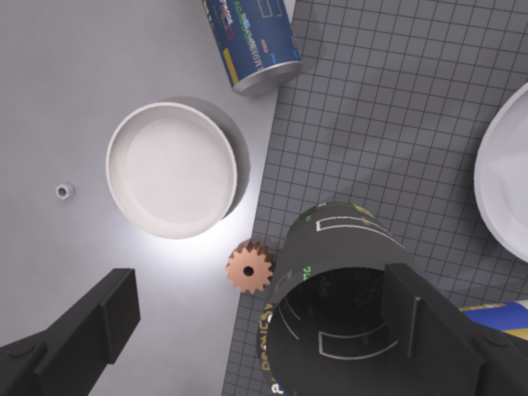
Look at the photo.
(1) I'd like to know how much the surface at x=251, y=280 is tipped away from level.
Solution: about 1°
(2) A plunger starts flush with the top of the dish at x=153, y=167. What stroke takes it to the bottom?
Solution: about 1.3 cm
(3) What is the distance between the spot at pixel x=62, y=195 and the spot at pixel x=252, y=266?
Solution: about 19.2 cm
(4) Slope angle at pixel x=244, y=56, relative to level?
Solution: about 17°
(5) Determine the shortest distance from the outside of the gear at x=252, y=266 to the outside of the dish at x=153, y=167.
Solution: about 2.7 cm
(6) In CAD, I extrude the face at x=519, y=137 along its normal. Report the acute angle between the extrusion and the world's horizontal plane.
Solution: about 90°
